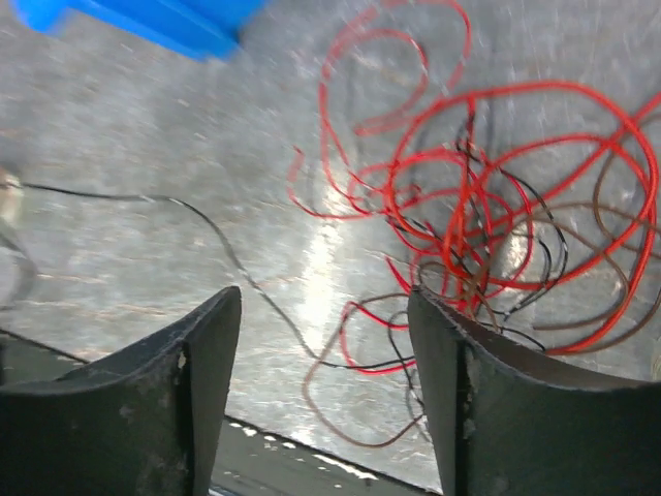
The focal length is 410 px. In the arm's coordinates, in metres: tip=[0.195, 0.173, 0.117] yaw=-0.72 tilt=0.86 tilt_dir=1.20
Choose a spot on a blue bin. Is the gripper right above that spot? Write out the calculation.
Blue bin: pixel (196, 28)
Spot straight below the gripper: (384, 264)
Offset right in the image ≈ -0.092 m
Offset up in the image ≈ 0.131 m
Image right, in the arm's axes = (cos(yaw), sin(yaw)) = (cos(-0.72), sin(-0.72)) = (0.752, -0.659)
Image up, in the arm's axes = (-sin(yaw), cos(yaw)) = (0.659, 0.752)
Move = offset right * image right + offset up * image up = -0.092 * (0.752, -0.659) + 0.131 * (0.659, 0.752) = (0.017, 0.159) m
Goal = tip + move = (0.195, 0.173) + (0.017, 0.159) = (0.212, 0.332) m
Distance to move = sqrt(0.017^2 + 0.159^2) = 0.160 m
Lined up (within 0.02 m)? 0.160 >= 0.02, so no
